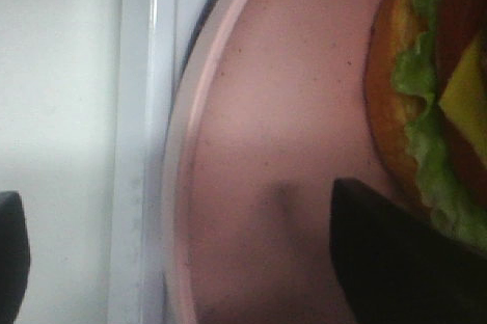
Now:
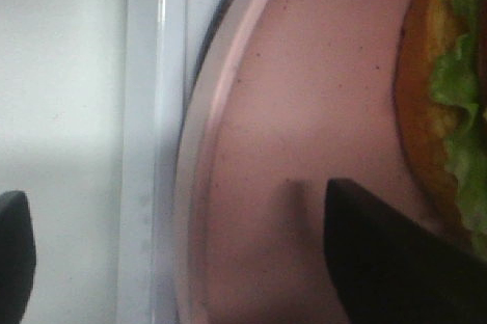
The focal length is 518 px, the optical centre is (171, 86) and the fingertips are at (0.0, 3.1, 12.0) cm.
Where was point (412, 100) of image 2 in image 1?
[379, 91]
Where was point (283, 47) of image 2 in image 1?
[263, 44]
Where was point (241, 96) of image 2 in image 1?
[224, 88]
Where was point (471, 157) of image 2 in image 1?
[430, 141]
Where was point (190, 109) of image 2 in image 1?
[178, 99]
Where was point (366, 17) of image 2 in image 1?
[338, 17]
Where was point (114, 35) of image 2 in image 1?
[109, 34]
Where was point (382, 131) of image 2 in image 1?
[354, 121]
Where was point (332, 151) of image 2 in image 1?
[308, 142]
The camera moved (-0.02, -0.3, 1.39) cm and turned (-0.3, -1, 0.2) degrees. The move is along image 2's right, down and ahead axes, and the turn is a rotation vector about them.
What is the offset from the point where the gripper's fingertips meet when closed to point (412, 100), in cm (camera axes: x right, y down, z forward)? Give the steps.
Match in image 1: (379, 91)
Lens distortion: small
Corrected for the turn = (379, 91) rotated by (0.3, 1, -0.2) degrees = (390, 88)
Parallax in x = 390 − 412 = -22 px
Pixels from centre = 390 − 171 = 219 px
Depth = (focal length × move right − pixels from centre × move ahead) ÷ parallax = (518 × (-0.02) − 219 × 1.39) ÷ (-22) = (-10.36 − 304.41) ÷ (-22) = -314.77 ÷ (-22) = 14.3 cm
Right of the camera = (x − centre x) × depth ÷ focal length = (412 − 171) × 14.3 ÷ 518 = 6.7 cm
Down from the camera = (y − centre y) × depth ÷ focal length = (100 − 86) × 14.3 ÷ 518 = 0.4 cm
From the fingertips = (right, down, depth) − fingertips = (6.7, 0.4, 14.3) − (0.0, 3.1, 12.0) = (6.7, -2.7, 2.3) cm
Between the fingers? no
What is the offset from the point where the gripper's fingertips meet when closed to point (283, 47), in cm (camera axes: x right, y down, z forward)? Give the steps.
Match in image 1: (263, 44)
Lens distortion: small
Corrected for the turn = (263, 44) rotated by (0.3, 1, -0.2) degrees = (272, 41)
Parallax in x = 272 − 283 = -11 px
Pixels from centre = 272 − 171 = 101 px
Depth = (focal length × move right − pixels from centre × move ahead) ÷ parallax = (518 × (-0.02) − 101 × 1.39) ÷ (-11) = (-10.36 − 140.39) ÷ (-11) = -150.75 ÷ (-11) = 13.7 cm
Right of the camera = (x − centre x) × depth ÷ focal length = (283 − 171) × 13.7 ÷ 518 = 3.0 cm
Down from the camera = (y − centre y) × depth ÷ focal length = (47 − 86) × 13.7 ÷ 518 = -1.0 cm
From the fingertips = (right, down, depth) − fingertips = (3.0, -1.0, 13.7) − (0.0, 3.1, 12.0) = (3.0, -4.1, 1.7) cm
Between the fingers? no
